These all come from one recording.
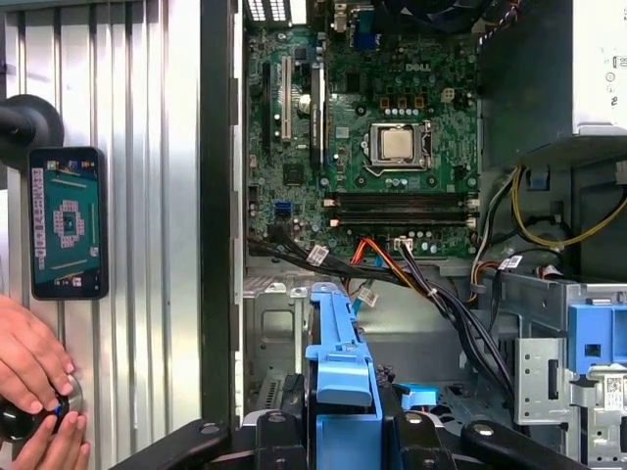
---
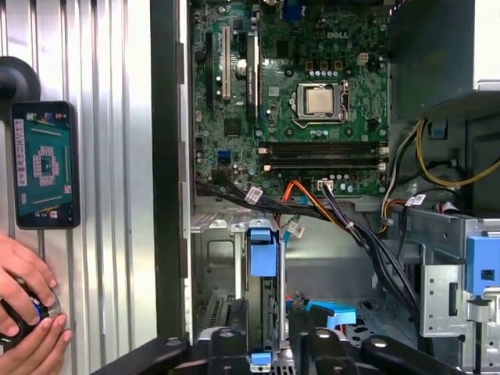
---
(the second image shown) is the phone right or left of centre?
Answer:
left
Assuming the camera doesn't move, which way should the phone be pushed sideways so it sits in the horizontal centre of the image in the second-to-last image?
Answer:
right
